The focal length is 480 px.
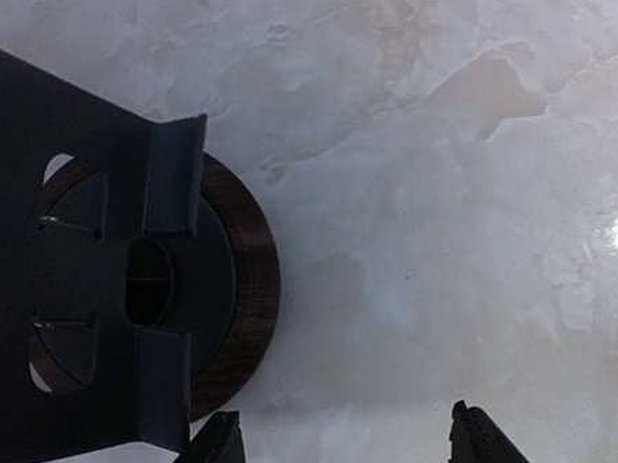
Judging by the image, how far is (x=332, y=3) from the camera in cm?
16.1

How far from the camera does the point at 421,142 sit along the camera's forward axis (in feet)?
0.500

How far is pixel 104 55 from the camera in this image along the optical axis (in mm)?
161

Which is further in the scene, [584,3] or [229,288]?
[584,3]

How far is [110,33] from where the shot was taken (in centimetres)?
16.3

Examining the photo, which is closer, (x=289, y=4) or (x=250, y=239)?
(x=250, y=239)

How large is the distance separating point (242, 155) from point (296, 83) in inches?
1.19

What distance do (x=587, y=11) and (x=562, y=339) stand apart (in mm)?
130

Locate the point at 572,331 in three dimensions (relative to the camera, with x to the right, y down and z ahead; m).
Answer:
(0.086, 0.035, 0.141)

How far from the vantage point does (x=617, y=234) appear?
14.5cm

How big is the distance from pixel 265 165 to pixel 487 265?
0.077m

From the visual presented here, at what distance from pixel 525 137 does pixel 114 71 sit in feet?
0.487

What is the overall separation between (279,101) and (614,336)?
0.140m

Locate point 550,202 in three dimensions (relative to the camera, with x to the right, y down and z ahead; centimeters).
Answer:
(8.1, -0.9, 14.8)

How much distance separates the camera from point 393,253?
14.7cm

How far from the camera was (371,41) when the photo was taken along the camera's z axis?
15.9 cm

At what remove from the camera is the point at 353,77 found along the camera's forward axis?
157 millimetres

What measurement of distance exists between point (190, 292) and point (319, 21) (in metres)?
0.103

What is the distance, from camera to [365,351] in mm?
143

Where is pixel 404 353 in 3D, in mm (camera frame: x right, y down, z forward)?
(29, 37, 142)
